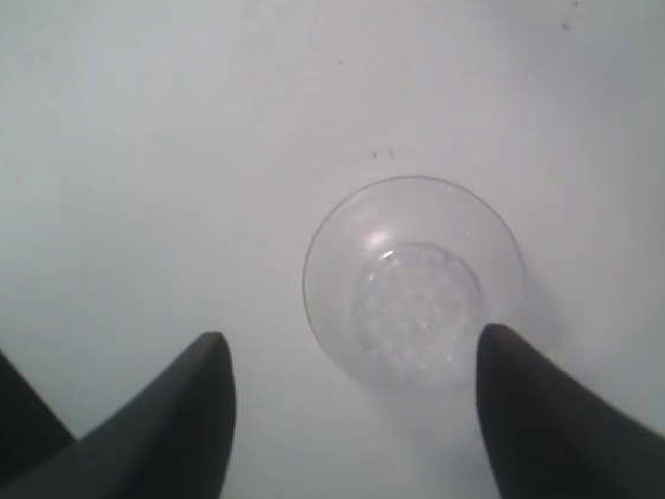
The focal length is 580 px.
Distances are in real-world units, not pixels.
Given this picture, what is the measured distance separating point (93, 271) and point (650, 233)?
0.800 ft

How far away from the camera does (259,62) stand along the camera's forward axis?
0.251 metres

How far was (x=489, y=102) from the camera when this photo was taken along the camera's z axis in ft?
0.800

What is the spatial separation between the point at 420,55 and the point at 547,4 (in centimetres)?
5.5

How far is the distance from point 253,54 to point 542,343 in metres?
0.178

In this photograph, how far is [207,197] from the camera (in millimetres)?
258

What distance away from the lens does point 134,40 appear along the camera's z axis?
0.837ft

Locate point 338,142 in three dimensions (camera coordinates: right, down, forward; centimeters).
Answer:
(0.3, -4.7, 25.1)

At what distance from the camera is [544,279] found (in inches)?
9.76

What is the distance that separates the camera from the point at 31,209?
0.266 m

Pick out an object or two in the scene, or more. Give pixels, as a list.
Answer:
- clear domed lid (413, 286)

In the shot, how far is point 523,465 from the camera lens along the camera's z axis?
0.305 feet

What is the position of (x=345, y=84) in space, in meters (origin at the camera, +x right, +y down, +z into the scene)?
(0.006, -0.071, 0.249)

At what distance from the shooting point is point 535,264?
0.812 ft
